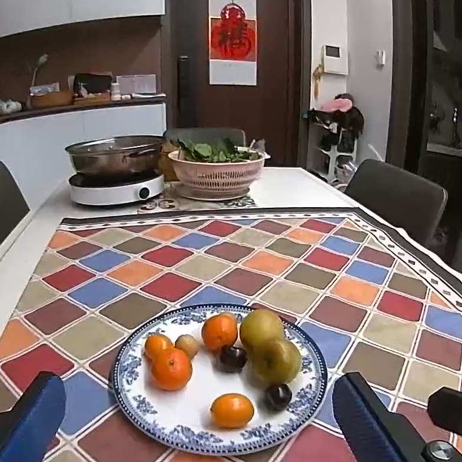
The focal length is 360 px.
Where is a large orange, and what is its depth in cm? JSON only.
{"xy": [172, 369], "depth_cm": 33.1}
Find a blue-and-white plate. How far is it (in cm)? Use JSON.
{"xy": [178, 420], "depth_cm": 30.5}
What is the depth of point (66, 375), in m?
0.36
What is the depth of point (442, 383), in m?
0.33
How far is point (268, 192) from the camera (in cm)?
96.4
